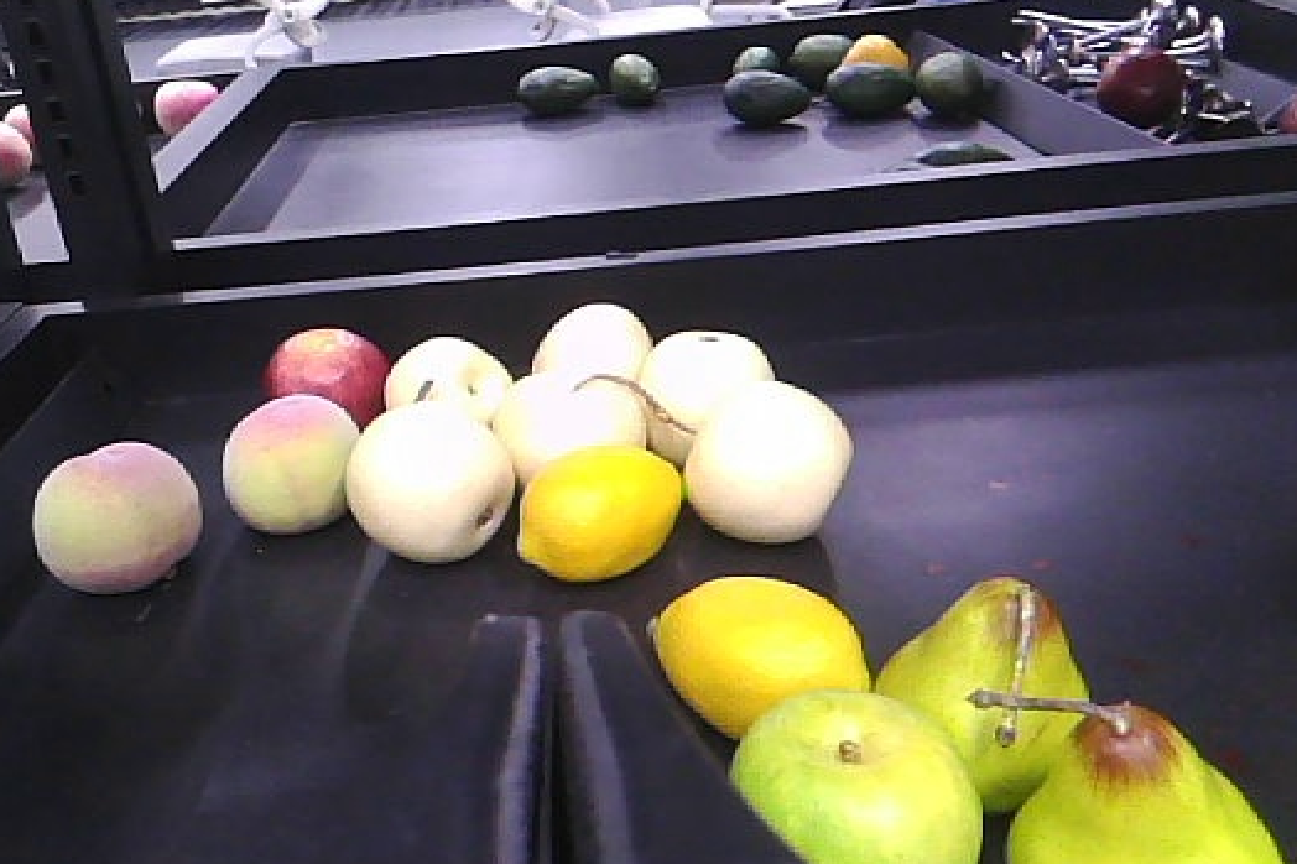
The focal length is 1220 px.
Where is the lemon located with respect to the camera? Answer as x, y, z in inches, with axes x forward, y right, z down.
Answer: [23.1, 1.1, 2.0]
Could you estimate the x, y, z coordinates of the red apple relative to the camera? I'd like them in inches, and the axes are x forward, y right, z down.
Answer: [46.7, 22.9, -12.3]
